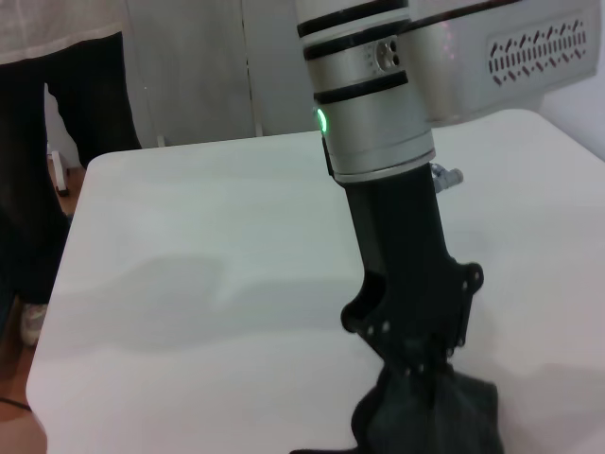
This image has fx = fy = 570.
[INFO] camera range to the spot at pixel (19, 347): 142.3 centimetres
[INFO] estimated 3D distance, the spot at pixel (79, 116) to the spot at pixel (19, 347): 58.9 centimetres
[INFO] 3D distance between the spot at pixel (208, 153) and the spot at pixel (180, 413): 38.4 centimetres
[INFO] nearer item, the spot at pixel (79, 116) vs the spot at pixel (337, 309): The spot at pixel (337, 309)
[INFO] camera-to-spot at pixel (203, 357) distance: 43.1 centimetres
